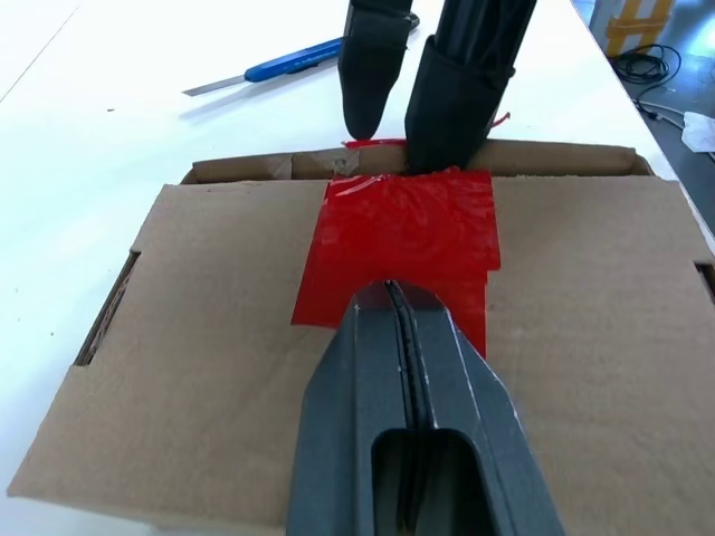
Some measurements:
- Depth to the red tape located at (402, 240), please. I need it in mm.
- 117 mm.
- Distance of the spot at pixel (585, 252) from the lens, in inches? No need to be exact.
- 4 in.
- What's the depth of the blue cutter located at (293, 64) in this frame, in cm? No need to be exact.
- 26 cm.
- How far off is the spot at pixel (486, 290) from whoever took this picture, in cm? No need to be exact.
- 11 cm.
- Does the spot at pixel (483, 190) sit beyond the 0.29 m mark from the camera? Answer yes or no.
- No.
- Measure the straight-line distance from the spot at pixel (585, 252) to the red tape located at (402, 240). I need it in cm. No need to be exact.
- 5 cm.
